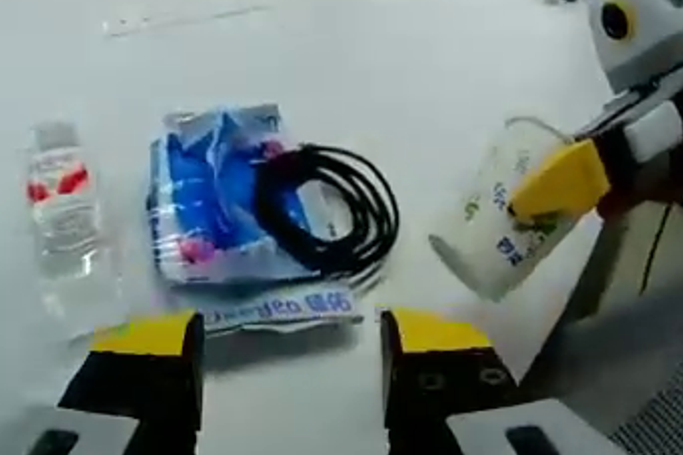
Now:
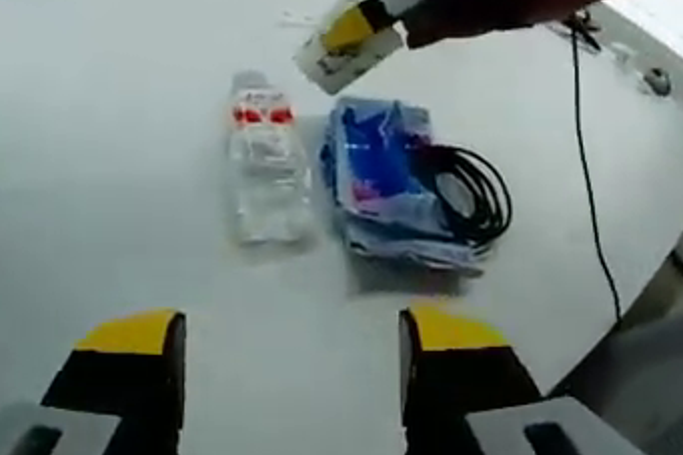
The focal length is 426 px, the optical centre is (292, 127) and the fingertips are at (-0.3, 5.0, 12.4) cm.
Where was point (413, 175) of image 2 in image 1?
[254, 206]
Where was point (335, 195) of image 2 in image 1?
[157, 261]
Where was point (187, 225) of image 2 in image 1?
[16, 331]
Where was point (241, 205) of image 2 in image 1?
[51, 300]
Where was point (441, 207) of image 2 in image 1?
[293, 243]
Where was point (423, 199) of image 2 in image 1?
[259, 247]
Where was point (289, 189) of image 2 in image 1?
[101, 267]
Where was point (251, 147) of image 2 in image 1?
[53, 225]
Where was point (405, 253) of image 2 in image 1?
[245, 323]
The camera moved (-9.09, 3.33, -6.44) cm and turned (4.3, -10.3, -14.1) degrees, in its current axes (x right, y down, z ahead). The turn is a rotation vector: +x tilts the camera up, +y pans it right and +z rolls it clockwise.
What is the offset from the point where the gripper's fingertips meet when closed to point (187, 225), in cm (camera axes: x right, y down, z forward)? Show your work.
In image 1: (16, 331)
Lens distortion: too large to triangulate
Depth by eye ≈ 28.6 cm
Right of the camera ≈ -7.3 cm
Down from the camera ≈ 6.9 cm
Offset = (right, down, depth) − fingertips = (-7.3, 6.9, 28.6) − (-0.3, 5.0, 12.4) = (-7.0, 1.9, 16.2) cm
Between the fingers? no
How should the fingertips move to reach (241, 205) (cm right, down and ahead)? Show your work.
In image 1: (51, 300)
Lens distortion: too large to triangulate
Depth by eye ≈ 30.7 cm
Right of the camera = (x − centre x) × depth ÷ focal length = (241 − 292) × 30.7 ÷ 426 = -3.7 cm
Down from the camera = (y − centre y) × depth ÷ focal length = (205 − 127) × 30.7 ÷ 426 = 5.6 cm
Offset = (right, down, depth) − fingertips = (-3.7, 5.6, 30.7) − (-0.3, 5.0, 12.4) = (-3.4, 0.6, 18.3) cm
Between the fingers? no
